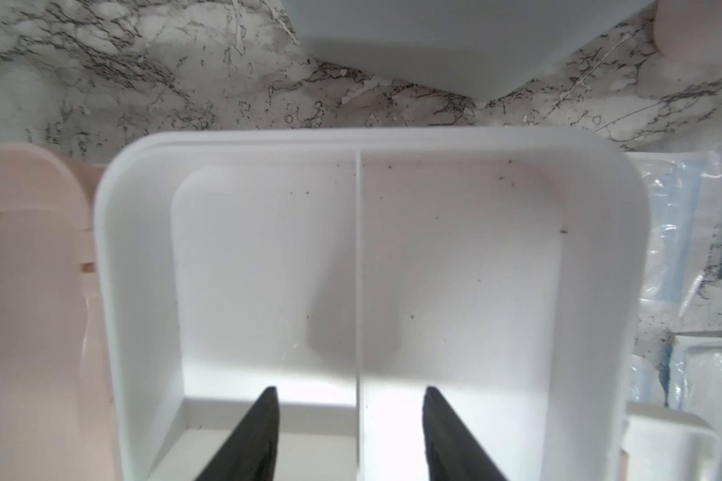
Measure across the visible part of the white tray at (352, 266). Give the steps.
Physical span ~ 15.6 cm
Edges: (106, 320), (634, 320)
Span in the image = 634 - 106 = 528 px
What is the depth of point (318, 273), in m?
0.115
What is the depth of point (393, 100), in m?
0.209
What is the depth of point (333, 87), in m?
0.211
